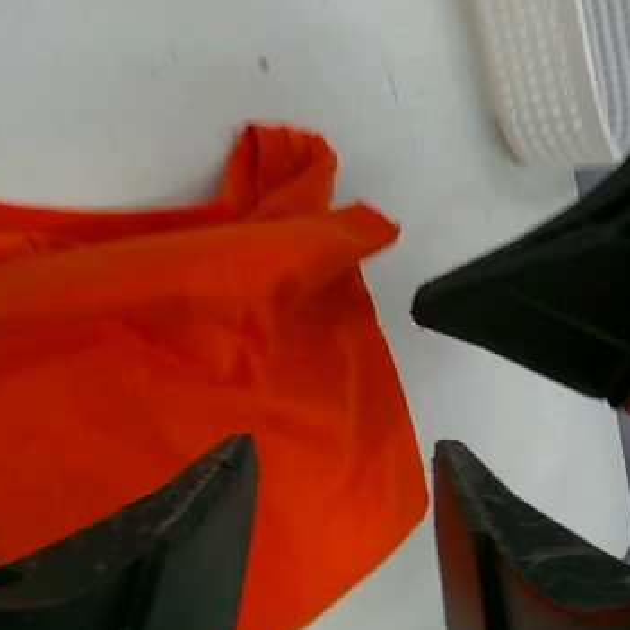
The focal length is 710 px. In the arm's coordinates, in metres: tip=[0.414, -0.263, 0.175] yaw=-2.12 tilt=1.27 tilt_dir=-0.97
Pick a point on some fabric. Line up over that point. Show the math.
Fabric: at (18, 367)
Spot straight below the gripper: (36, 467)
Error right in the image ≈ -0.009 m
Error up in the image ≈ 0.032 m
Image right, in the arm's axes = (cos(yaw), sin(yaw)) = (cos(-2.12), sin(-2.12)) = (-0.522, -0.853)
Image up, in the arm's axes = (-sin(yaw), cos(yaw)) = (0.853, -0.522)
Move = error right × image right + error up × image up = -0.009 × (-0.522, -0.853) + 0.032 × (0.853, -0.522) = (0.032, -0.009) m
New position = tip + move = (0.414, -0.263) + (0.032, -0.009) = (0.446, -0.272) m
Length of the move = √(0.032² + (-0.009)²) = 0.033 m
Lined up to begin with (within 0.02 m)? 0.033 ≥ 0.02, so no
